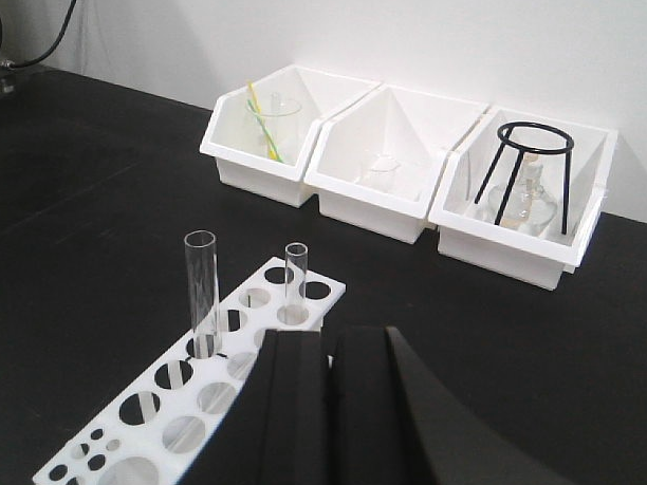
How far is the spot at (17, 305) away from the spot at (559, 375)? Use cm. Answer in JSON.
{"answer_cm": 52.8}
Distance of the spot at (631, 411) from the lens? Use cm. Answer in JSON.
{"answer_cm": 46.2}
Calculate the distance from the spot at (370, 215) to the spot at (631, 411). Use cm. Answer in JSON.
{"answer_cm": 32.3}
What depth would a depth sensor at the camera report for the spot at (559, 375)? Use cm. Answer in JSON.
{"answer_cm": 49.2}
